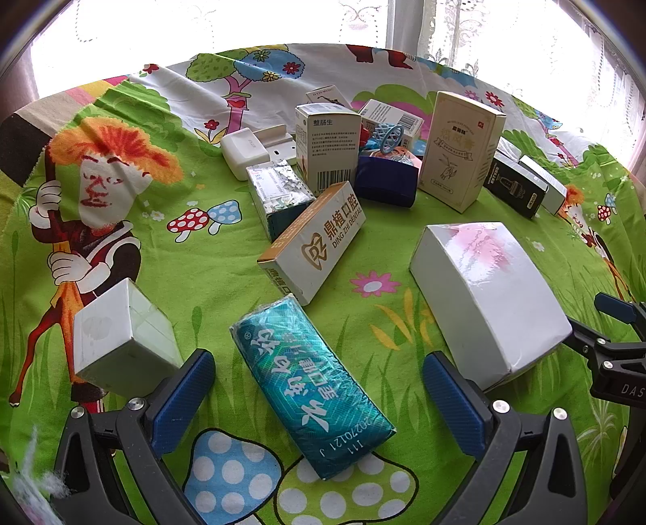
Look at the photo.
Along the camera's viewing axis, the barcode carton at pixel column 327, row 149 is 0.160 metres out.
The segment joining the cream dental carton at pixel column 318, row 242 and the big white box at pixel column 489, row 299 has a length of 0.089 metres.
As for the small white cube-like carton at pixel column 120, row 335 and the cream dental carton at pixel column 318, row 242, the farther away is the cream dental carton.
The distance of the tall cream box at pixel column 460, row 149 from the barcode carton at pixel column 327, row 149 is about 0.107 metres.
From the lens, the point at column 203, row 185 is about 0.205 metres away.
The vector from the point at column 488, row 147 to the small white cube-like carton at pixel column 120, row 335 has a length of 0.248 metres.
